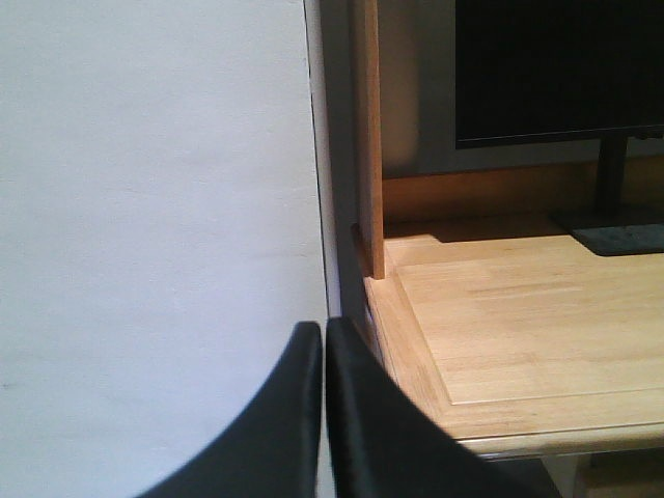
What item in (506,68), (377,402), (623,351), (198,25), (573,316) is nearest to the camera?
(377,402)

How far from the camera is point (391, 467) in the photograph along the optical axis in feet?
0.211

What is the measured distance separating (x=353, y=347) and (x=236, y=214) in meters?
0.596

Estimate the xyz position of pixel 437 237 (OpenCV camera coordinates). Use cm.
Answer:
(18.4, 1.6, 81.8)

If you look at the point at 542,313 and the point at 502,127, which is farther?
the point at 502,127

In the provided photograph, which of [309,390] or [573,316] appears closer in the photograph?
[309,390]

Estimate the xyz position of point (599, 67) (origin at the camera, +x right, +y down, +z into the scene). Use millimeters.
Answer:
(354, -204, 664)

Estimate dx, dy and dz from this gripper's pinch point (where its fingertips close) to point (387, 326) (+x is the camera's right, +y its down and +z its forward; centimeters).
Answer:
(7.3, 8.0, 45.1)

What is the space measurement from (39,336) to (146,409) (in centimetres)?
18.7

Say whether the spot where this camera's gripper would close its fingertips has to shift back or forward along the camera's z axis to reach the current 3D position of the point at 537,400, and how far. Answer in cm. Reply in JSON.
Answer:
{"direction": "forward", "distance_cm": 31.7}

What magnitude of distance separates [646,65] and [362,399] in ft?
2.453

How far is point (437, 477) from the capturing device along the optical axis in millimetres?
62

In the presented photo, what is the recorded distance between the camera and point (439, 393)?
0.454m

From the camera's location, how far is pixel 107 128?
2.115 feet

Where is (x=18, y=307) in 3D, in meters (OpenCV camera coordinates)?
(-0.424, 0.112, 0.728)

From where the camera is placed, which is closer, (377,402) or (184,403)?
(377,402)

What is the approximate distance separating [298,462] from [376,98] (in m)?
0.588

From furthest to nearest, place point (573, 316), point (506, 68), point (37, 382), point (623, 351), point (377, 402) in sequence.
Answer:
point (37, 382)
point (506, 68)
point (573, 316)
point (623, 351)
point (377, 402)

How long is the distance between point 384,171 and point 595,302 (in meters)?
0.403

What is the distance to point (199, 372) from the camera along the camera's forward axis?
765 millimetres

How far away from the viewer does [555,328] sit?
1.769ft

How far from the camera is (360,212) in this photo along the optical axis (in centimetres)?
78.1

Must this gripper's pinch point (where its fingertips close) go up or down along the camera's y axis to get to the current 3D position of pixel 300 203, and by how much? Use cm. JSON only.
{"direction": "up", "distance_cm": 6.1}

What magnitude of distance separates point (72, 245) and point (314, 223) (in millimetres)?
328

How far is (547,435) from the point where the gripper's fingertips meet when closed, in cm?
35.7

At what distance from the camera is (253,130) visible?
0.647 metres

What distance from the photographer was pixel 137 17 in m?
0.601
